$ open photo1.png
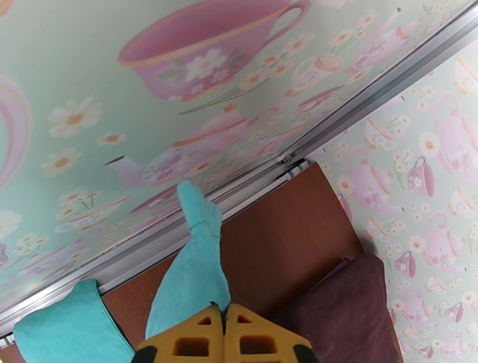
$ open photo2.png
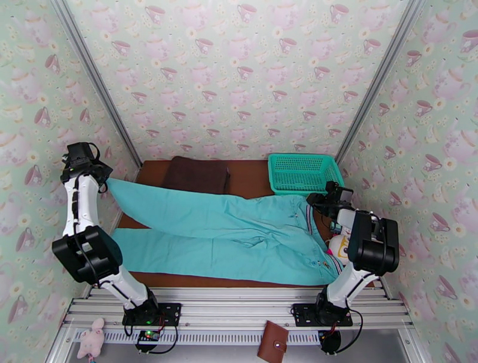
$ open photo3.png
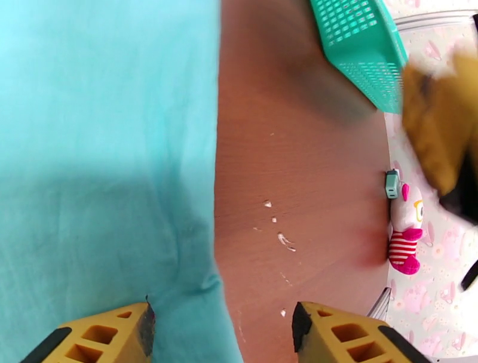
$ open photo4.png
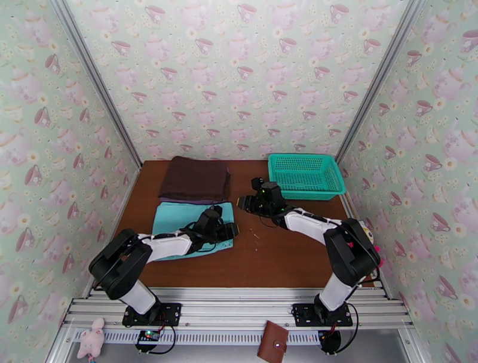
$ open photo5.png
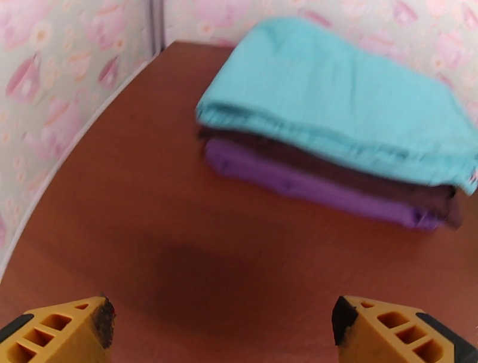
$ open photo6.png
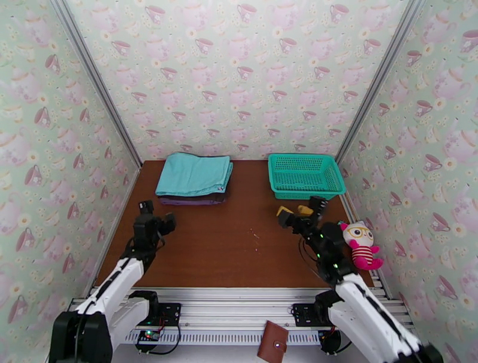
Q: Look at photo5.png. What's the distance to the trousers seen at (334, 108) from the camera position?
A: 23 cm.
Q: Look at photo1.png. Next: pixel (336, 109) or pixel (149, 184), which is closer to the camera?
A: Pixel (149, 184).
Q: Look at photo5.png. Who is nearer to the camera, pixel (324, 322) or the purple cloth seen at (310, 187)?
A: Pixel (324, 322).
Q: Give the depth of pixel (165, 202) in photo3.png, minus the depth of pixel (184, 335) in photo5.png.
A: -5 cm.
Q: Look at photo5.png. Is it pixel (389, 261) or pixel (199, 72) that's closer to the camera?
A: Pixel (389, 261).
